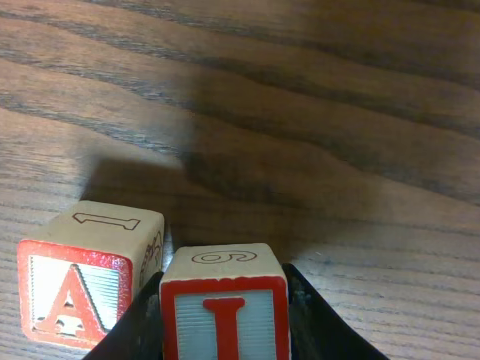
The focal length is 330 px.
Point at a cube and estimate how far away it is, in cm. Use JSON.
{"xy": [89, 259], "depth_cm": 7.8}
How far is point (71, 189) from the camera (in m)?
0.10
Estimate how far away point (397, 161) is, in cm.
9.3
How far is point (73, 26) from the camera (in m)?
0.09
